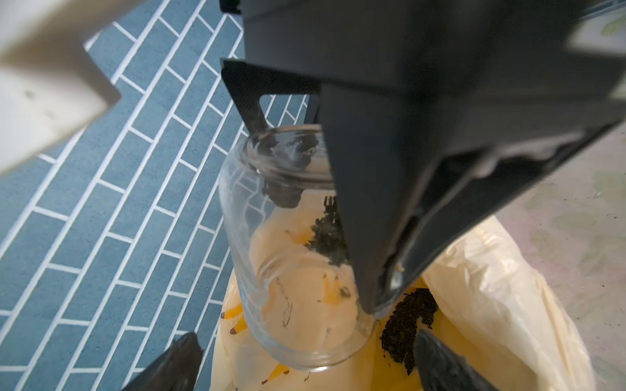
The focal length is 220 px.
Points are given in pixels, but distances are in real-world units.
the spot at pixel (x=559, y=186)–the spot at pixel (x=199, y=225) distance: 616 mm
the banana-print bag @ (x=491, y=304)–the spot at pixel (x=93, y=246) distance: 474 mm
the spot at pixel (x=146, y=172)–the spot at pixel (x=67, y=270) distance: 170 mm
the spot at pixel (x=480, y=243)–the spot at pixel (x=537, y=305) distance: 31 mm
depth of the banana-print bag @ (x=491, y=304): 104 mm
the spot at pixel (x=559, y=186) observed depth: 336 mm
the spot at pixel (x=199, y=225) depth value: 442 mm
